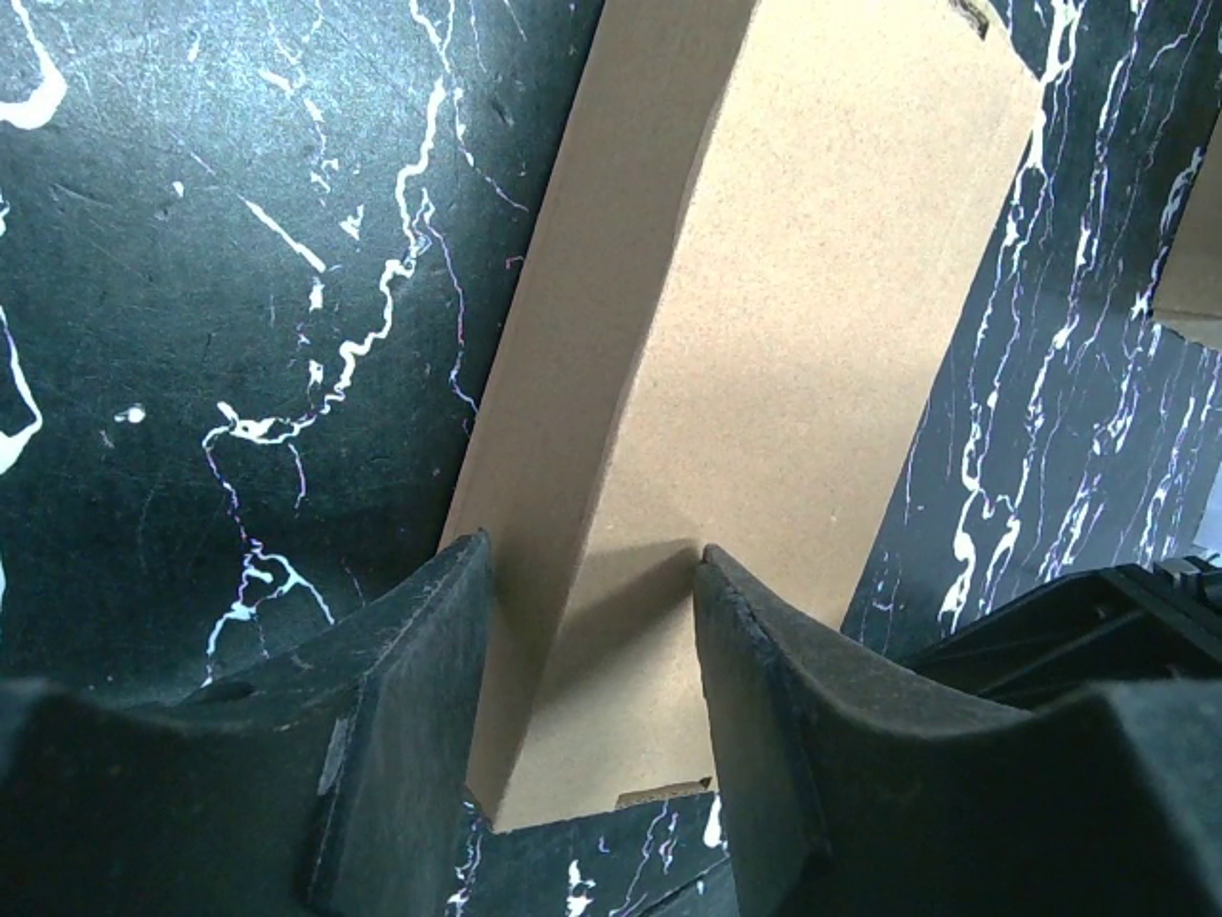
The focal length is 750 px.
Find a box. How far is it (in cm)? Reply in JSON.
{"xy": [783, 176], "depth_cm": 13.3}
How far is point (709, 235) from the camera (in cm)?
12.7
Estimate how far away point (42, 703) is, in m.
0.035
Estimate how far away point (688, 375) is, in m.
0.134
